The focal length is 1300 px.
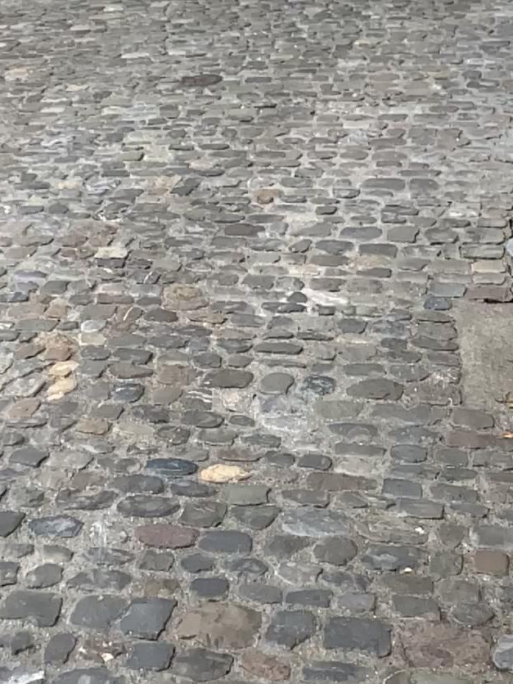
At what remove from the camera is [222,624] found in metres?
2.38

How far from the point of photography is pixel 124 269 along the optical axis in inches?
150

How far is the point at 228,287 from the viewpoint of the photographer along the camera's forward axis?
12.1 ft

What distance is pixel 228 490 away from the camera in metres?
2.79

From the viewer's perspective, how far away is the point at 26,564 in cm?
257

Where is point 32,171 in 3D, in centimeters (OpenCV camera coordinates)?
(-80, -61, 460)

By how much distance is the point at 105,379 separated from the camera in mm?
3248

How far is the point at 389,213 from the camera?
4.04 metres

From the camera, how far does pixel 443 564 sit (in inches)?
99.4

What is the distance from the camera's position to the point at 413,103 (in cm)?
487
